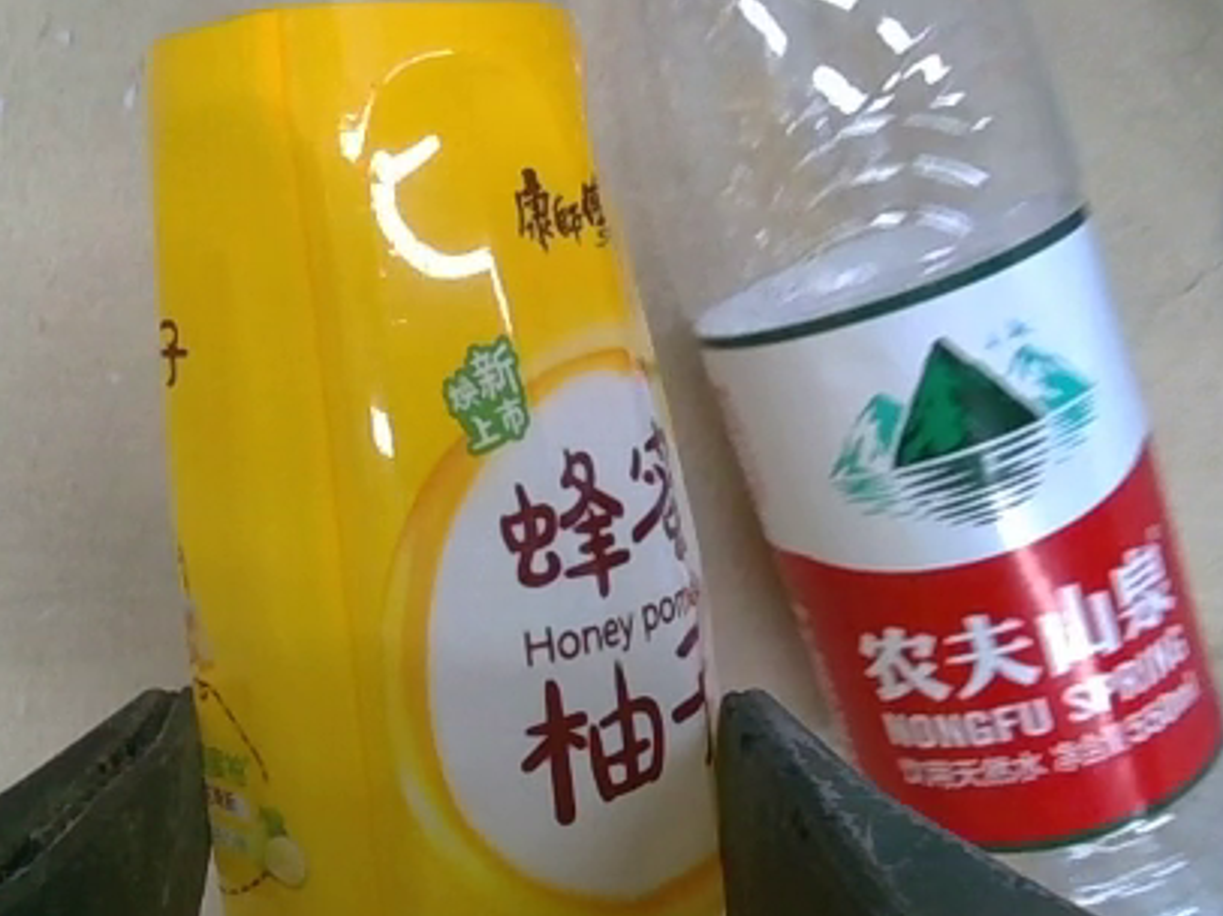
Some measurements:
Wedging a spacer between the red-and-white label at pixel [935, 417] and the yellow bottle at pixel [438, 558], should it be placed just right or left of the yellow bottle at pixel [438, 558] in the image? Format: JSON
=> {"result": "right"}
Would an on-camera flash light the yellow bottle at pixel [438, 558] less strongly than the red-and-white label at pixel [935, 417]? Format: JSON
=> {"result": "no"}
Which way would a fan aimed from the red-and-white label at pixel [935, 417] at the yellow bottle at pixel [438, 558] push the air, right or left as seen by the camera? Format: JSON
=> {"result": "left"}
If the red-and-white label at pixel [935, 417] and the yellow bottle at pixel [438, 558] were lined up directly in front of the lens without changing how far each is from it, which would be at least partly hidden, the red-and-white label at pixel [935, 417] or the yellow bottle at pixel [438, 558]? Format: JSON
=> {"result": "the red-and-white label"}
